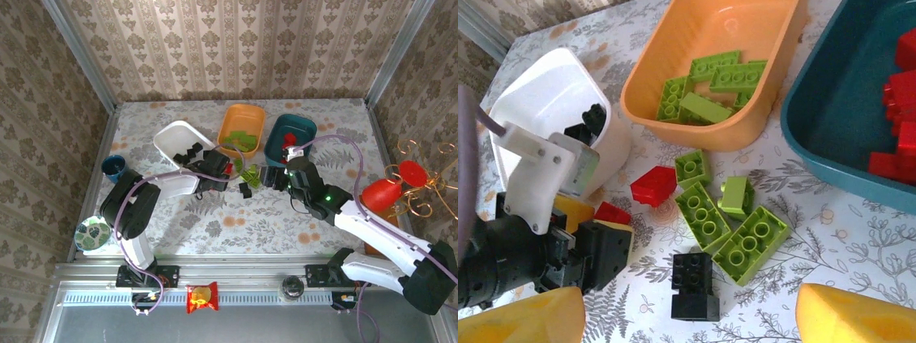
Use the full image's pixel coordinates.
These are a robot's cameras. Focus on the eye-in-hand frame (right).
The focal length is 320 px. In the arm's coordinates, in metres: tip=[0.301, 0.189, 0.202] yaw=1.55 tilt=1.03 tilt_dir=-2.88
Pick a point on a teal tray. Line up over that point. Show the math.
Teal tray: at (830, 109)
Where the gripper would land: (794, 338)
Error right in the image ~ 0.072 m
Error up in the image ~ 0.197 m
Image right, in the arm's axes = (cos(yaw), sin(yaw)) = (cos(1.55), sin(1.55)) = (0.021, 1.000)
Image up, in the arm's axes = (-sin(yaw), cos(yaw)) = (-1.000, 0.021)
Move = error right * image right + error up * image up = 0.072 * (0.021, 1.000) + 0.197 * (-1.000, 0.021) = (-0.195, 0.076) m
Goal = tip + move = (0.301, 0.189) + (-0.195, 0.076) = (0.106, 0.265) m
Length of the move = sqrt((-0.195)**2 + 0.076**2) = 0.209 m
Lined up before moving (within 0.02 m)? 0.209 >= 0.02, so no
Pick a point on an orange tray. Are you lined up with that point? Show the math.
Orange tray: at (749, 23)
Where the gripper would land: (794, 338)
Error right in the image ~ 0.012 m (as if seen from straight overhead; perspective puts the point's pixel left of the landing spot)
Error up in the image ~ 0.364 m
Image right, in the arm's axes = (cos(yaw), sin(yaw)) = (cos(1.55), sin(1.55)) = (0.021, 1.000)
Image up, in the arm's axes = (-sin(yaw), cos(yaw)) = (-1.000, 0.021)
Move = error right * image right + error up * image up = 0.012 * (0.021, 1.000) + 0.364 * (-1.000, 0.021) = (-0.364, 0.020) m
Goal = tip + move = (0.301, 0.189) + (-0.364, 0.020) = (-0.063, 0.209) m
Length of the move = sqrt((-0.364)**2 + 0.020**2) = 0.365 m
Lined up (within 0.02 m)? 0.365 >= 0.02, so no
